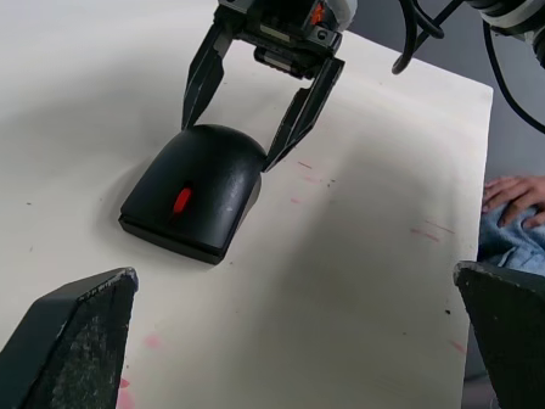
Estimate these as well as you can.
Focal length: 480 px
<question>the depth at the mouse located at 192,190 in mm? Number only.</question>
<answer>259</answer>
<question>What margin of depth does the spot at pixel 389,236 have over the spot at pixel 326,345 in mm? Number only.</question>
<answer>94</answer>
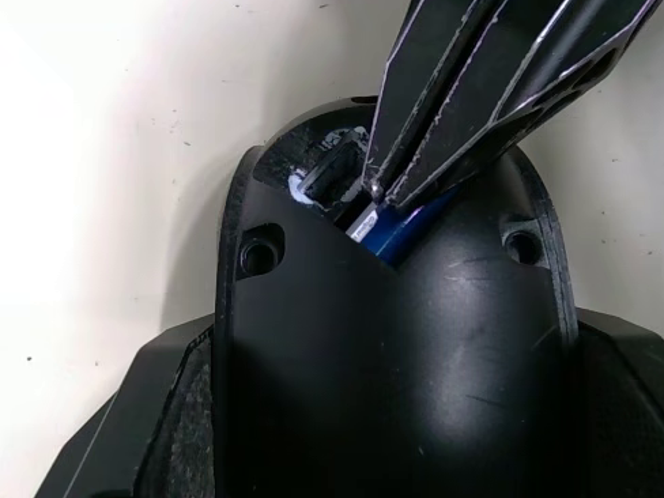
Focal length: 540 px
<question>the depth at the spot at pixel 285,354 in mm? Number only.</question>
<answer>80</answer>
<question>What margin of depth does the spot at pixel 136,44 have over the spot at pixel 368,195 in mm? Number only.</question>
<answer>50</answer>
